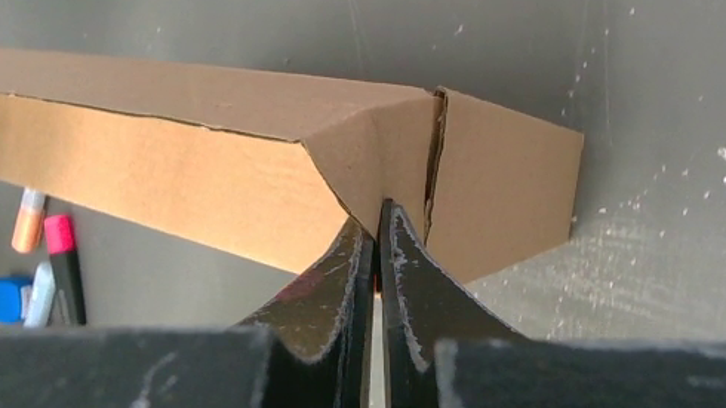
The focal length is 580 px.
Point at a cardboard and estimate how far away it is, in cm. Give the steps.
Position in the image: (243, 162)
Edge pixels: (235, 253), (254, 71)
Apparent span = sqrt((254 - 235)^2 + (253 - 71)^2) = 183 px
Real span: about 6.4 cm
Depth = focal length * real span / apparent span = 580 * 6.4 / 183 = 20.3 cm
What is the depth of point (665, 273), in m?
0.29
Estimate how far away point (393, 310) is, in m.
0.09
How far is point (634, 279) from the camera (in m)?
0.30
